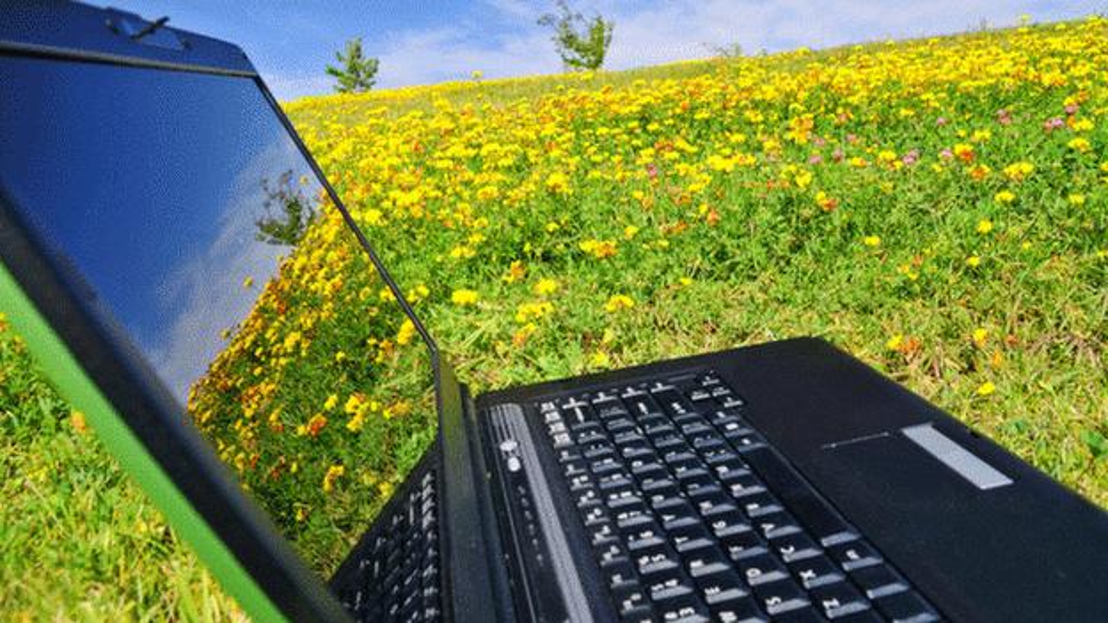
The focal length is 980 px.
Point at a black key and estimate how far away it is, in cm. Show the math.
Pixel: (799, 497)
Edge pixels: (750, 451), (844, 540)
Size in pixels = √((844 − 750)² + (540 − 451)²) = 129 px
Real size ≈ 6.3 cm
Distance = focal length × real size / size in pixels = 980 × 6.3 / 129 = 47.9 cm
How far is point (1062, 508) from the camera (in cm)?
45.1
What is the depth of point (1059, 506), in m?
0.452
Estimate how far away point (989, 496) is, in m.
0.464
